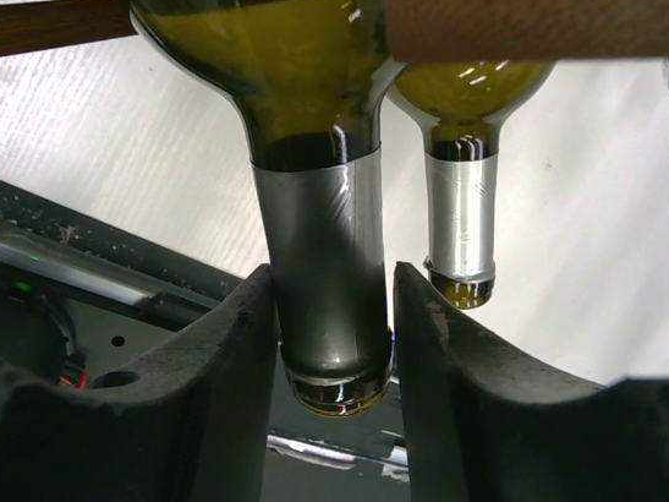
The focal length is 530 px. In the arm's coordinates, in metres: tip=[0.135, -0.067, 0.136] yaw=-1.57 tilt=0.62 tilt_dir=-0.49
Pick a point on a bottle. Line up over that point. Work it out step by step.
Bottle: pixel (461, 98)
Going straight down, the gripper lands at: (335, 275)
Offset right in the picture ~ 0.058 m
Offset up in the picture ~ 0.042 m
Picture right, in the arm's axes = (cos(yaw), sin(yaw)) = (cos(-1.57), sin(-1.57)) = (0.001, -1.000)
Picture up, in the arm's axes = (-sin(yaw), cos(yaw)) = (1.000, 0.001)
Move = offset right * picture right + offset up * picture up = 0.058 * (0.001, -1.000) + 0.042 * (1.000, 0.001) = (0.042, -0.058) m
Target = tip + move = (0.135, -0.067) + (0.042, -0.058) = (0.177, -0.125) m
Distance to move = sqrt(0.042**2 + (-0.058)**2) = 0.072 m
Already lined up (within 0.02 m)? 0.072 >= 0.02, so no
